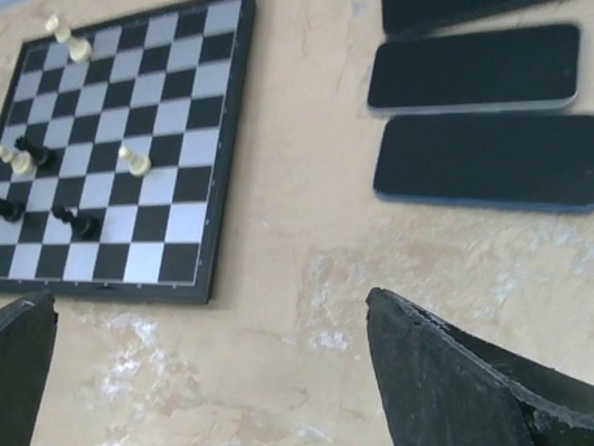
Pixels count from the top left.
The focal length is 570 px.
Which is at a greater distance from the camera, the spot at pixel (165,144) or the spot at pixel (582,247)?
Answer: the spot at pixel (165,144)
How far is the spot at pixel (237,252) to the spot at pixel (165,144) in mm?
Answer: approximately 127 mm
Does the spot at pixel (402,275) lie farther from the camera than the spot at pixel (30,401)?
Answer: yes
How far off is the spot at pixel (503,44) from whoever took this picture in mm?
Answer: approximately 448 mm
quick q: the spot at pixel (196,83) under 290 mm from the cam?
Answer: no
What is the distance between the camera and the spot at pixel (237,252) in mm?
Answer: approximately 469 mm
